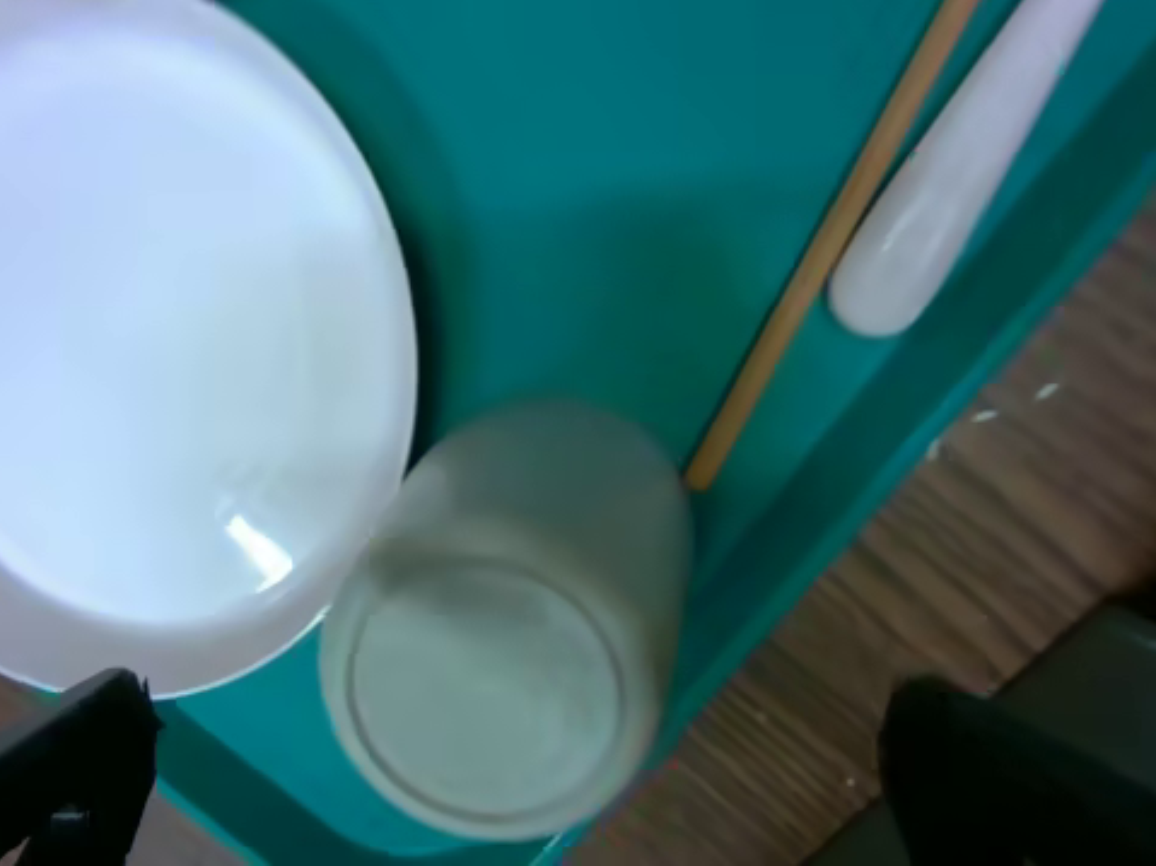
which way does the small white cup need to move to get to the plate at (90, 336)? left or right?
=> left
Relative to where the small white cup is, is the teal tray at (669, 191) closer to the lens or farther from it?
=> farther
Looking at the plate at (90, 336), would the small white cup have to come closer to the camera or go farther from it to end up there?
=> farther
Down or up in the picture: which way must the small white cup go to end up at the teal tray at (669, 191)?
=> up
Is the small white cup skinnier than 10 cm?
=> Yep.
